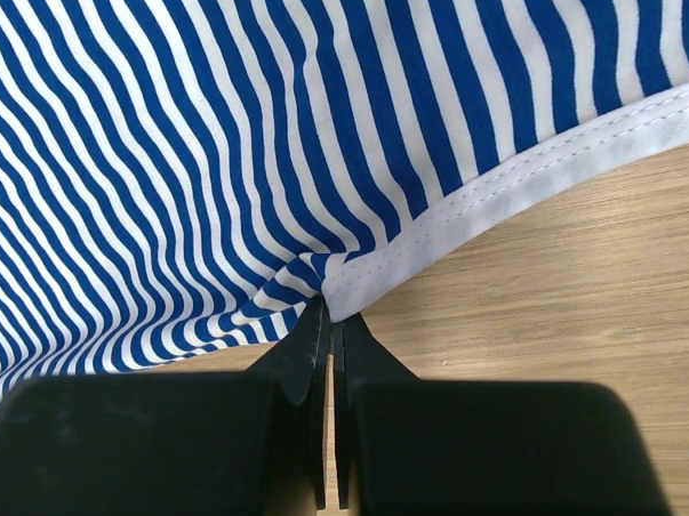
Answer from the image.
<question>Which one's further back, the spot at (622, 57) or the spot at (654, 438)?</question>
<answer>Of the spot at (622, 57) and the spot at (654, 438), the more distant from the viewpoint is the spot at (654, 438).</answer>
<question>Which one's further back, the spot at (163, 256) or the spot at (168, 146)?</question>
<answer>Of the spot at (163, 256) and the spot at (168, 146), the more distant from the viewpoint is the spot at (163, 256).</answer>
<question>How far is the spot at (155, 56) from me, looking through this camera?</question>
<answer>In this image, the depth of the spot at (155, 56) is roughly 11.2 cm.</answer>
<question>What's the camera depth reading for the spot at (399, 196)?</question>
<answer>The estimated depth of the spot at (399, 196) from the camera is 12.0 cm.</answer>
<question>Does the gap between the lens and the spot at (649, 122) exceed 6 cm?</question>
<answer>yep</answer>
